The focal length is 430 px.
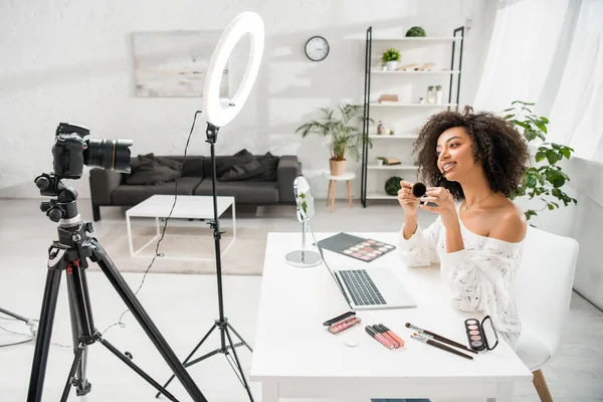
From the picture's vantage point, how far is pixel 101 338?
122cm

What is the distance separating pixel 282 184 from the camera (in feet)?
13.4

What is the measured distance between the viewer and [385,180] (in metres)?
4.94

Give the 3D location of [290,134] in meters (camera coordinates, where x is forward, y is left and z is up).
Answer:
(4.83, 0.12, 0.75)

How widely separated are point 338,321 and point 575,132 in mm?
2128

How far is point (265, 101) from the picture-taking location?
475 centimetres

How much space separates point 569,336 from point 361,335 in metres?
1.65

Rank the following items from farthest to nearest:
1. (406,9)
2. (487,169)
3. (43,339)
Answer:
(406,9) > (487,169) > (43,339)

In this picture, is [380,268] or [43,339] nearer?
[43,339]

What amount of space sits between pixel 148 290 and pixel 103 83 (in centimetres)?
306

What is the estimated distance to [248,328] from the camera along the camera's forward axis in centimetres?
223

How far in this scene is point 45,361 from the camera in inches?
42.5

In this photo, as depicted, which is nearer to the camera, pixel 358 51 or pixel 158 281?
pixel 158 281

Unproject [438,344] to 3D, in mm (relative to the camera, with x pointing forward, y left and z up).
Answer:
(1024, -326, -340)

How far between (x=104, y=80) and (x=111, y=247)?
227 centimetres

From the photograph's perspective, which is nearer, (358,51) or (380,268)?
(380,268)

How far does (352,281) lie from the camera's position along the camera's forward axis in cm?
135

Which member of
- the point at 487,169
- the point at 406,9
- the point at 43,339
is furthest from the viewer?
the point at 406,9

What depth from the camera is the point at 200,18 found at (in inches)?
180

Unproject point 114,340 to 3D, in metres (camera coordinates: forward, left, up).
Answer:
(2.13, 0.93, -0.69)

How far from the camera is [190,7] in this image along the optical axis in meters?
4.55

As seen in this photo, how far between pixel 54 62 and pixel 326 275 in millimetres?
4685

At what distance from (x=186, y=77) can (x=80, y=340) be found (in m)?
3.95
